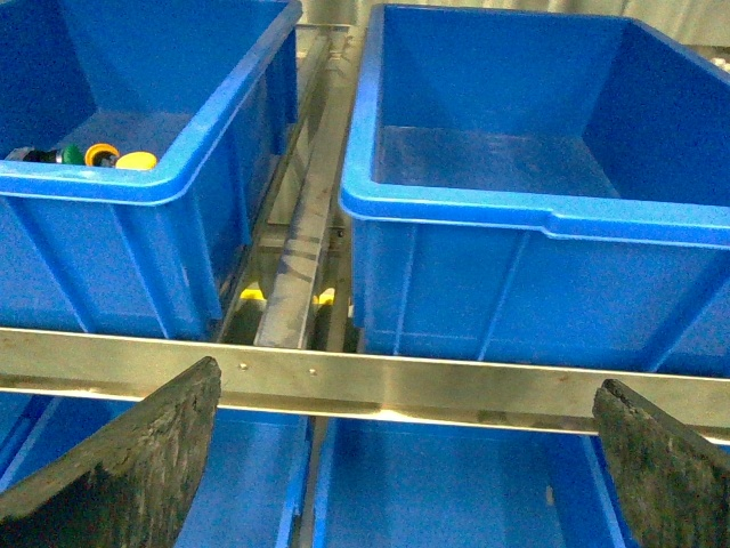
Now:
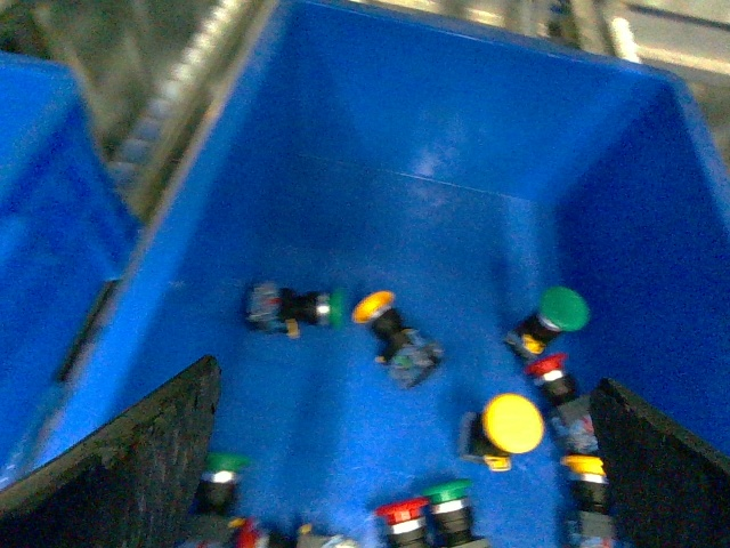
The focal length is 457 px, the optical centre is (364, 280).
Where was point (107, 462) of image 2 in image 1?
on the gripper
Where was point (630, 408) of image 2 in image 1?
on the gripper
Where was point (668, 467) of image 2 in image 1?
on the gripper
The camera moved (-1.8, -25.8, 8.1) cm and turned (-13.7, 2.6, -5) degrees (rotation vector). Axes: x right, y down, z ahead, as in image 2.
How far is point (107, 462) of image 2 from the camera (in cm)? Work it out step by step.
Same point in image 1: it moves with the camera, so can't triangulate
Depth by eye ~ 6.8 cm
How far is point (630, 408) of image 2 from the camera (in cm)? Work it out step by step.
Same point in image 1: it moves with the camera, so can't triangulate
Depth by eye ~ 8.7 cm
